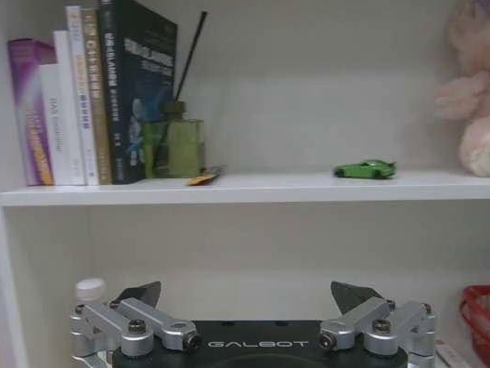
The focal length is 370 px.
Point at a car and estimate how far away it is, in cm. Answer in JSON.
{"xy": [364, 169], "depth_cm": 48.9}
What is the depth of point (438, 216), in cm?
67.0
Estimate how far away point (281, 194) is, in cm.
44.8
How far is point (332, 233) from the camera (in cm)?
69.5
